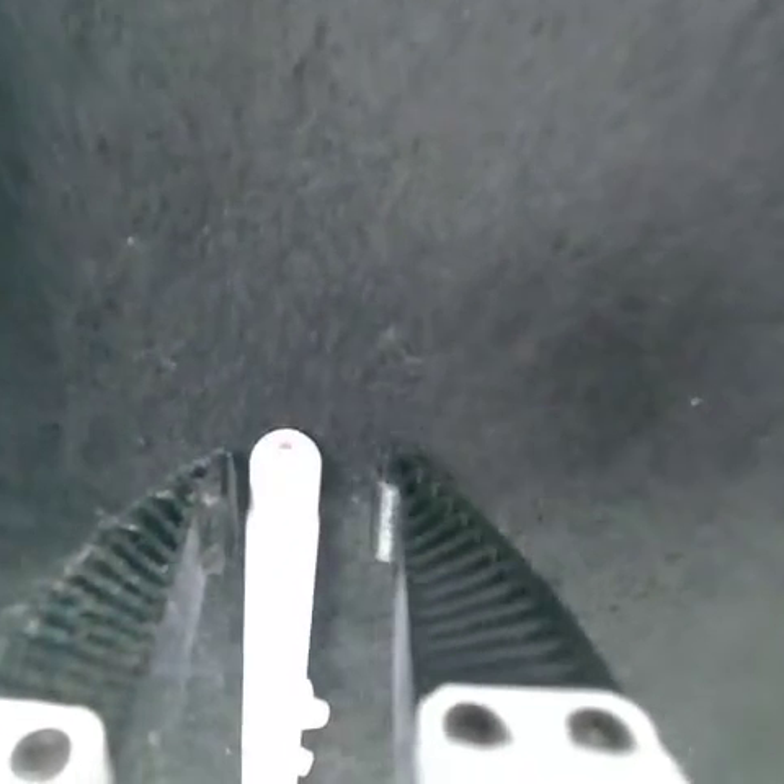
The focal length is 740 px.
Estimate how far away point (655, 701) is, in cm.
15.3
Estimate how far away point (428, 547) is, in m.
0.10
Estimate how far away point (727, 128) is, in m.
0.10
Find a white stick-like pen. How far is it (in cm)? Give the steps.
Pixel: (278, 588)
Endpoints: (244, 606), (312, 606)
Span in the image = 312 − 244 = 68 px
True span ≈ 1.3 cm
Depth = focal length × true span ÷ span in the image = 740 × 1.3 ÷ 68 = 14.1 cm
